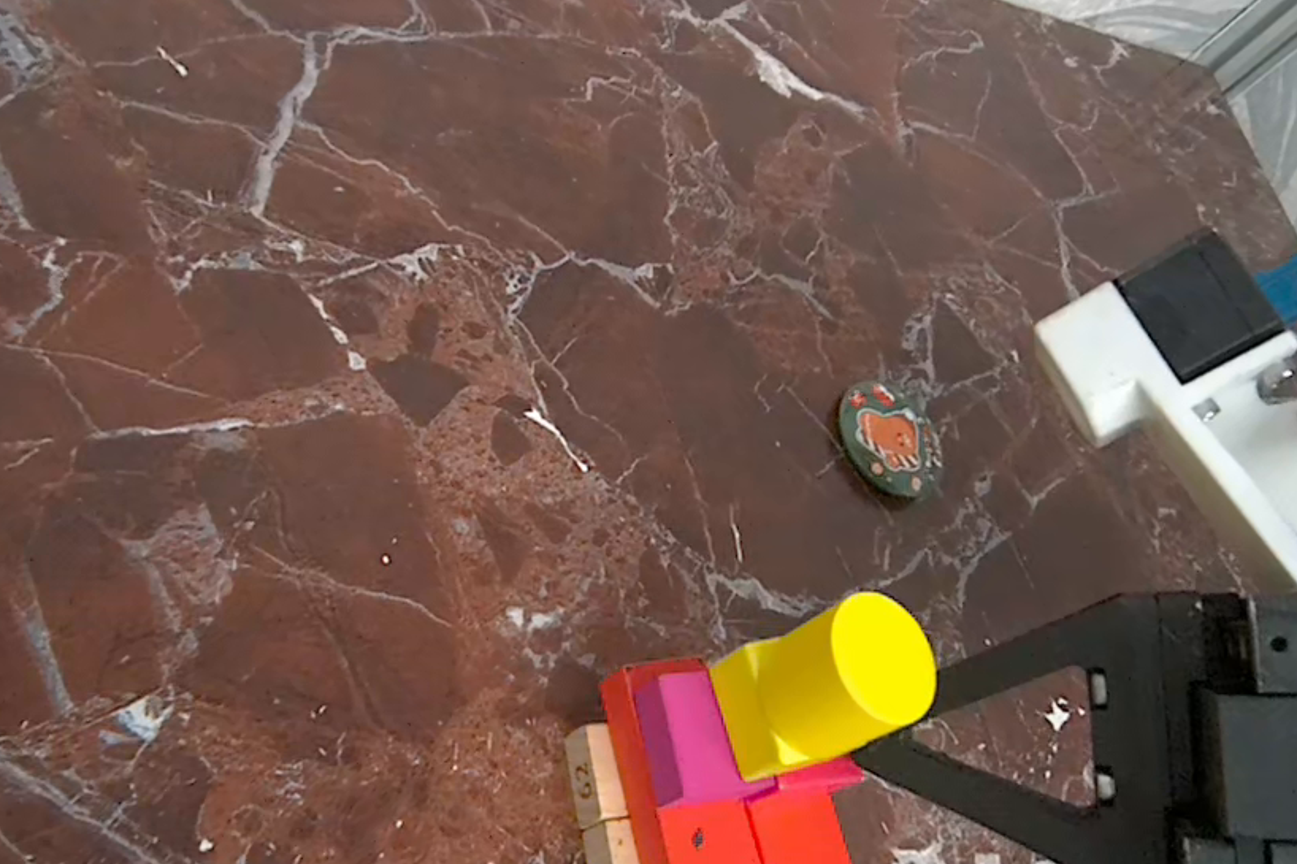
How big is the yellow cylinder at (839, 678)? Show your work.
True span ≈ 5.3 cm
Edges: (728, 731), (926, 638)
Apparent span = √((926 - 728)² + (731 - 638)²) = 219 px
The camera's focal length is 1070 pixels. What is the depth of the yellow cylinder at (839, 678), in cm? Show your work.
Depth = focal length × true span / apparent span = 1070 × 5.3 / 219 = 25.9 cm
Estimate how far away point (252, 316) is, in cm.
32.2
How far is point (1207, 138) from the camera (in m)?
0.692
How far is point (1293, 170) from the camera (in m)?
0.757
